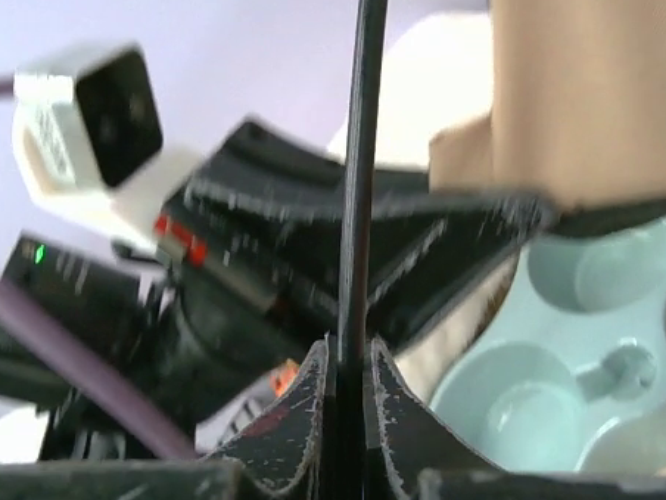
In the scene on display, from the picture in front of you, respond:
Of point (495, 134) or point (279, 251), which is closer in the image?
point (495, 134)

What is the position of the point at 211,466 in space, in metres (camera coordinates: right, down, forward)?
(-0.007, 0.013, 0.036)

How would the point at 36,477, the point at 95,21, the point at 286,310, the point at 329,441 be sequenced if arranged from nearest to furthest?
1. the point at 36,477
2. the point at 329,441
3. the point at 286,310
4. the point at 95,21

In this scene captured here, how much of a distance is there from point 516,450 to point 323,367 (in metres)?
0.34

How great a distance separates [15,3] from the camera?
0.55 metres

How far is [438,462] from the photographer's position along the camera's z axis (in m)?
0.07

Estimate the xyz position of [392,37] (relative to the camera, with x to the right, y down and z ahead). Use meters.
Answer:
(0.072, -0.254, 0.698)

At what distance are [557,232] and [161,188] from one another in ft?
0.47

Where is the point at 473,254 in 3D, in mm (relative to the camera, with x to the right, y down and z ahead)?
(49, 2, 198)

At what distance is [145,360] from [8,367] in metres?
0.05

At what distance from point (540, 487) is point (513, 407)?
1.395ft

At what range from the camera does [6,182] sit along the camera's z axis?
0.58 m

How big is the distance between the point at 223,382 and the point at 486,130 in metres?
0.15

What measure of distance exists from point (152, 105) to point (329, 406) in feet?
0.55

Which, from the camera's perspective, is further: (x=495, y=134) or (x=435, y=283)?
(x=435, y=283)

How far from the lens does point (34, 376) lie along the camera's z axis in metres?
0.24

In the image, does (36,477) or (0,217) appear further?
(0,217)

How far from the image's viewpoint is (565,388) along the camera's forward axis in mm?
392

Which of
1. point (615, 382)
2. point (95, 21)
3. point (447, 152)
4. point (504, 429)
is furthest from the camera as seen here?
point (95, 21)

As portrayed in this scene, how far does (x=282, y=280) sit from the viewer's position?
0.678ft

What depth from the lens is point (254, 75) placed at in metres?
0.65

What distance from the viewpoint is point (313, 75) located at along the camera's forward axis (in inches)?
26.42

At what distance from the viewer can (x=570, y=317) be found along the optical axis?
376mm
